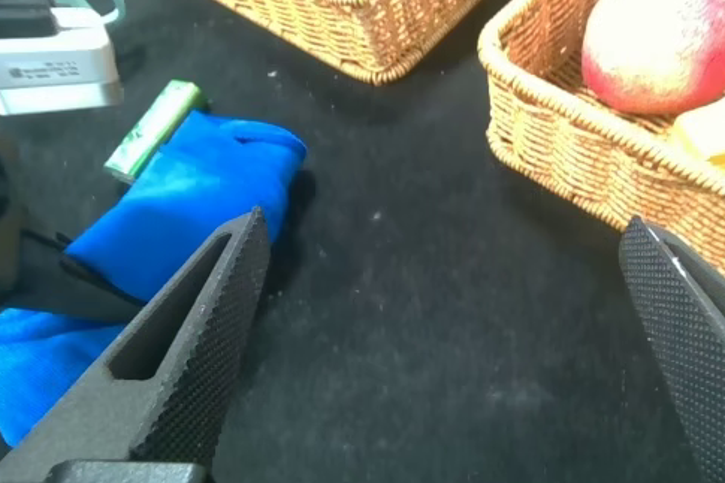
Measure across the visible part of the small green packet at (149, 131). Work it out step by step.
Physical size: about 8.4 cm
Opposite edges: (110, 172), (195, 86)
Apparent size = sqrt((195 - 110)^2 + (172 - 86)^2) = 121 px
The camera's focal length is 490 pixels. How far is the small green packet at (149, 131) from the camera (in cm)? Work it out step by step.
Depth = focal length * physical size / apparent size = 490 * 8.4 / 121 = 34.0 cm
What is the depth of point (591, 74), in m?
0.255
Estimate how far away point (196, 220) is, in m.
0.250
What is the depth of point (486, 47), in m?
0.228
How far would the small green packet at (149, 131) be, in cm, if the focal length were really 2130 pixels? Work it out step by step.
Depth = focal length * physical size / apparent size = 2130 * 8.4 / 121 = 147.9 cm
